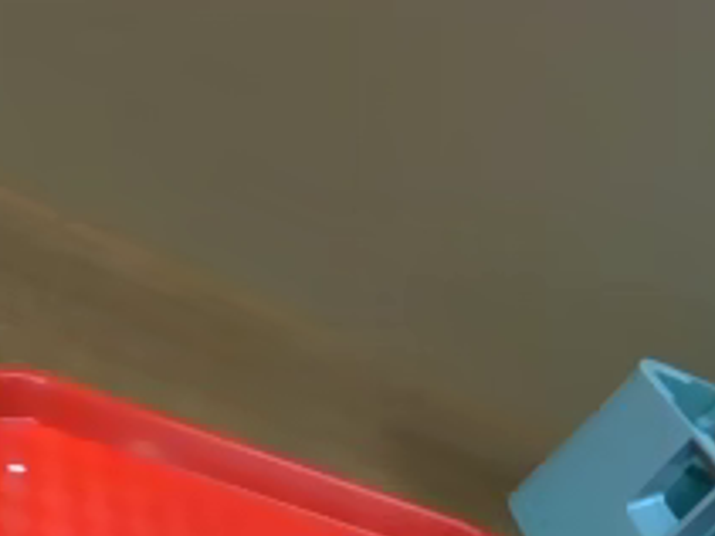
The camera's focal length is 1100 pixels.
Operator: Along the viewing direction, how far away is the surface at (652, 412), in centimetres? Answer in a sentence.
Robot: Its depth is about 56.5 cm.
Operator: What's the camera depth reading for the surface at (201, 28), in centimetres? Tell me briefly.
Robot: Close to 58.0 cm.
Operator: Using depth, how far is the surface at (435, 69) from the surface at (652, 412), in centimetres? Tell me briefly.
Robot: Close to 20.9 cm.
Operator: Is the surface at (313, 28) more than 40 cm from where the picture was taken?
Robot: Yes.
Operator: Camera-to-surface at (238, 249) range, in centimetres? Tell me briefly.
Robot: Depth: 64.2 cm.
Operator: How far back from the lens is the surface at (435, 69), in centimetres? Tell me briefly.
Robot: Roughly 62.0 cm.
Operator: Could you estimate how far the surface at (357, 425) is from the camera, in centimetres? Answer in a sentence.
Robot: It's 58.5 cm away.
